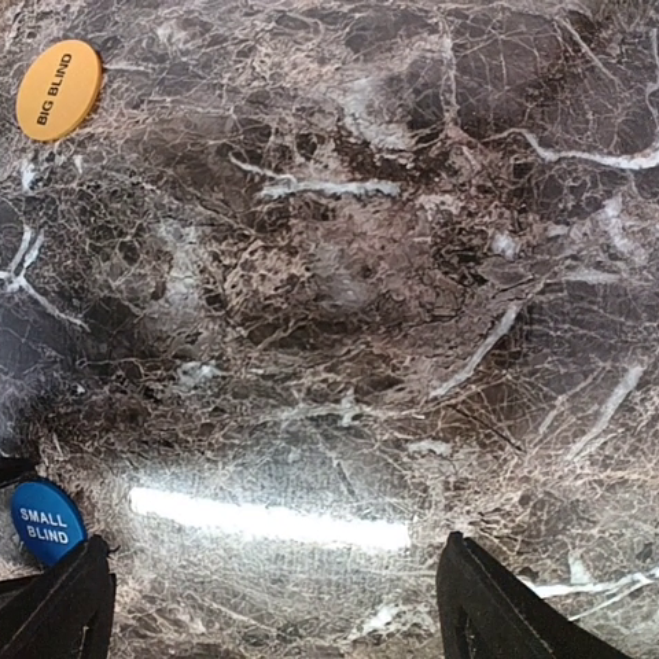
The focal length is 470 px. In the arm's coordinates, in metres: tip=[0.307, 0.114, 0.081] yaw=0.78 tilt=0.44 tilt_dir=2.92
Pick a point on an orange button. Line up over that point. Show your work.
Orange button: pixel (59, 89)
Going straight down, the gripper lands at: (326, 461)
Error right in the image ≈ -0.115 m
Error up in the image ≈ 0.154 m
Image right, in the arm's axes = (cos(yaw), sin(yaw)) = (cos(0.78), sin(0.78)) = (0.711, 0.703)
Image up, in the arm's axes = (-sin(yaw), cos(yaw)) = (-0.703, 0.711)
Move = error right · image right + error up · image up = -0.115 · (0.711, 0.703) + 0.154 · (-0.703, 0.711) = (-0.190, 0.029) m
Goal = tip + move = (0.307, 0.114) + (-0.190, 0.029) = (0.117, 0.143) m
Length of the move = √((-0.190)² + 0.029²) = 0.192 m
Lined up to begin with (within 0.02 m)? 0.192 ≥ 0.02, so no
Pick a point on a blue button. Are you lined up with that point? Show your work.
Blue button: pixel (47, 521)
Going straight down, the gripper lands at: (326, 461)
Error right in the image ≈ -0.133 m
Error up in the image ≈ -0.047 m
Image right, in the arm's axes = (cos(yaw), sin(yaw)) = (cos(0.78), sin(0.78)) = (0.711, 0.703)
Image up, in the arm's axes = (-sin(yaw), cos(yaw)) = (-0.703, 0.711)
Move = error right · image right + error up · image up = -0.133 · (0.711, 0.703) + (-0.047) · (-0.703, 0.711) = (-0.062, -0.127) m
Goal = tip + move = (0.307, 0.114) + (-0.062, -0.127) = (0.245, -0.013) m
Length of the move = √((-0.062)² + (-0.127)²) = 0.141 m
Lined up (within 0.02 m)? 0.141 ≥ 0.02, so no
